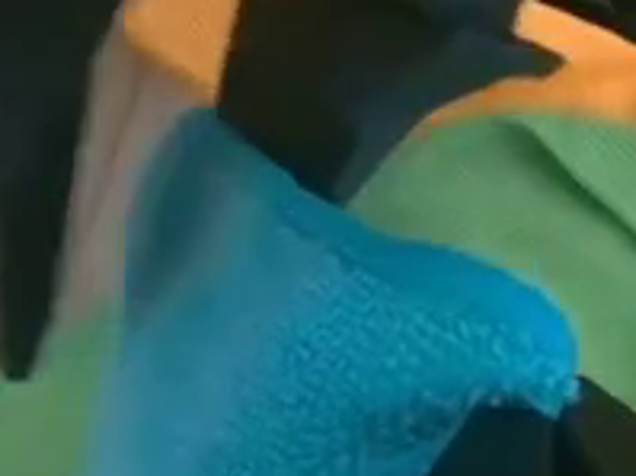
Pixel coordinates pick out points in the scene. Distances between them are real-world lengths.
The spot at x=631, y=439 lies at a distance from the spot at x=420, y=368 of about 2.3 cm.
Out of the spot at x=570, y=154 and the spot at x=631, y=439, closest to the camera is the spot at x=631, y=439.
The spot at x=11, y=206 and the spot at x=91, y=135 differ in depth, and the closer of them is the spot at x=11, y=206.
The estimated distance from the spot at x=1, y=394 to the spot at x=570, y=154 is 14.6 cm.
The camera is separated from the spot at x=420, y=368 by 10.0 cm.
